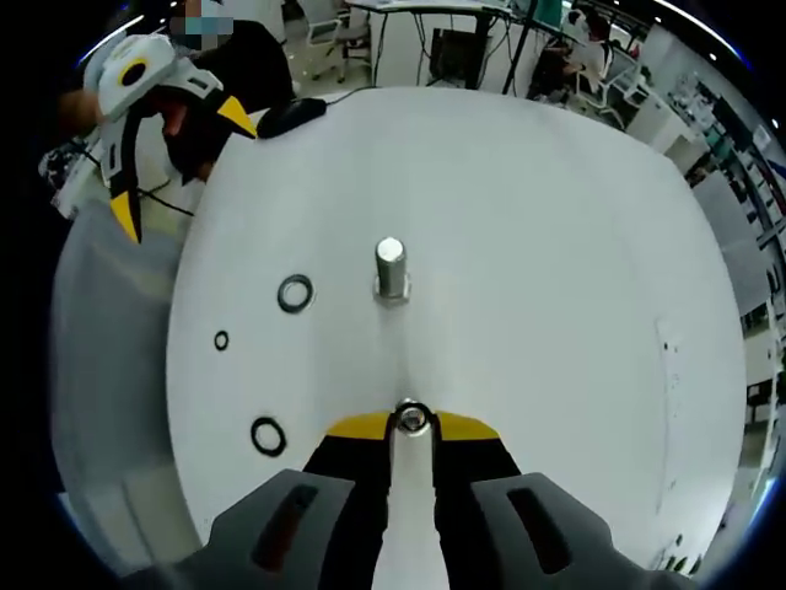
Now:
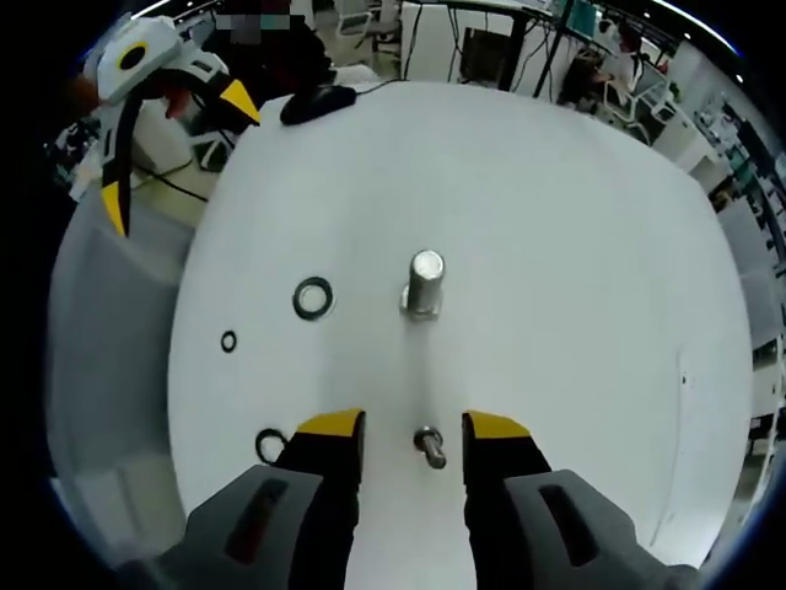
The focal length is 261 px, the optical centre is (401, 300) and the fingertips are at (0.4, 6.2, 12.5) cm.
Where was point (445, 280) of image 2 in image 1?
[409, 263]
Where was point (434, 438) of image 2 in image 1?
[415, 409]
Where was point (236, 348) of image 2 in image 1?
[228, 347]
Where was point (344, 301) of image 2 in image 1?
[323, 293]
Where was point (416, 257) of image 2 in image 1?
[380, 244]
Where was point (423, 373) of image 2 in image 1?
[400, 354]
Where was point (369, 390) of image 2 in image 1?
[350, 376]
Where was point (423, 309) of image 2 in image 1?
[394, 293]
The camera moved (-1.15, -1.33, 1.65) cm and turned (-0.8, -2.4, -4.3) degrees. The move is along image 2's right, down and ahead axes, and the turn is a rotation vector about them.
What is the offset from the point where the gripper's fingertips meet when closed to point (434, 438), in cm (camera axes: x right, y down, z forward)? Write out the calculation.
In image 1: (415, 409)
Lens distortion: too large to triangulate
Estimated depth ≈ 15.7 cm
Right of the camera ≈ 2.2 cm
Down from the camera ≈ 9.2 cm
From the fingertips = (right, down, depth) - fingertips = (2.2, 9.2, 15.7) - (0.4, 6.2, 12.5) = (1.8, 3.0, 3.2) cm
If I closed now, would that point be between the fingertips? no
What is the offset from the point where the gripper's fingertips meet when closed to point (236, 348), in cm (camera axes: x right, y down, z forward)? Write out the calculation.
In image 1: (228, 347)
Lens distortion: too large to triangulate
Estimated depth ≈ 18.2 cm
Right of the camera ≈ -13.6 cm
Down from the camera ≈ 4.0 cm
From the fingertips = (right, down, depth) - fingertips = (-13.6, 4.0, 18.2) - (0.4, 6.2, 12.5) = (-14.0, -2.2, 5.7) cm
If I closed now, would that point be between the fingertips? no
